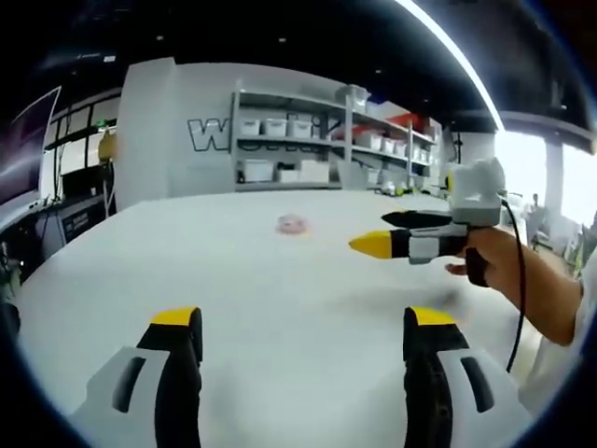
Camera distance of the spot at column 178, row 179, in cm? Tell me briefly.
The camera is separated from the spot at column 178, row 179 by 116 centimeters.
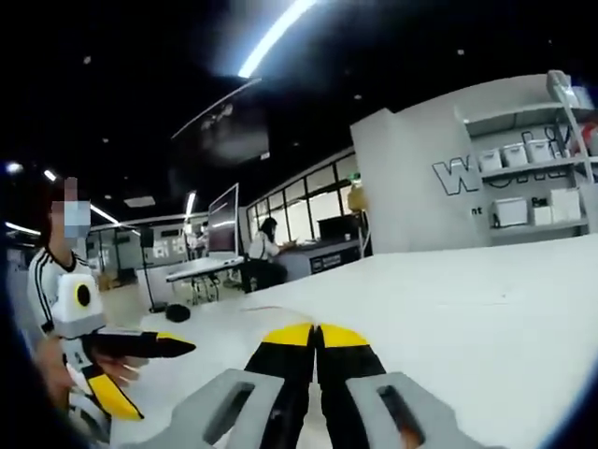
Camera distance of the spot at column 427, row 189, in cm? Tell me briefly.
The camera is separated from the spot at column 427, row 189 by 229 centimeters.
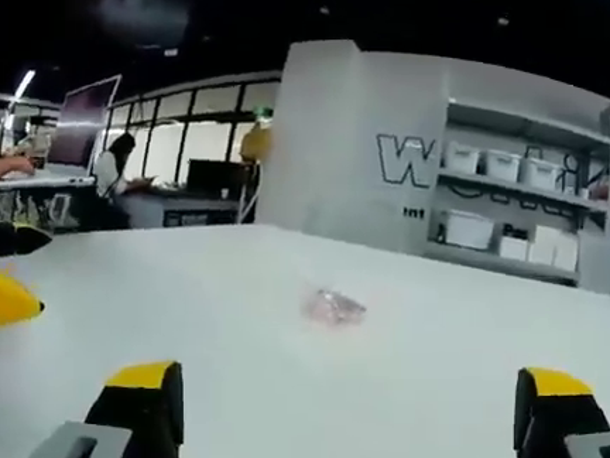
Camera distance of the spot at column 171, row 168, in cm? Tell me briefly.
The camera is separated from the spot at column 171, row 168 by 447 centimeters.
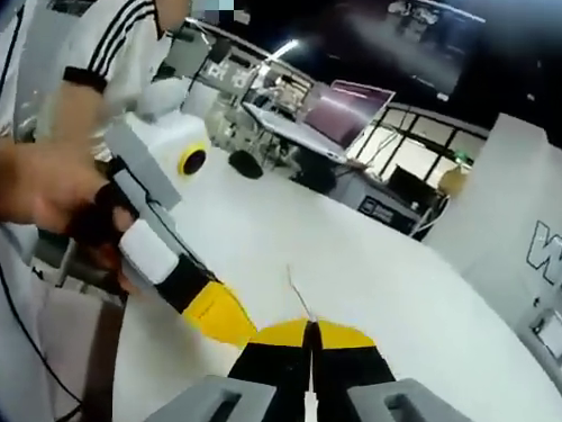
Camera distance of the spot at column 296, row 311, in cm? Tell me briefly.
The camera is separated from the spot at column 296, row 311 by 24 centimeters.
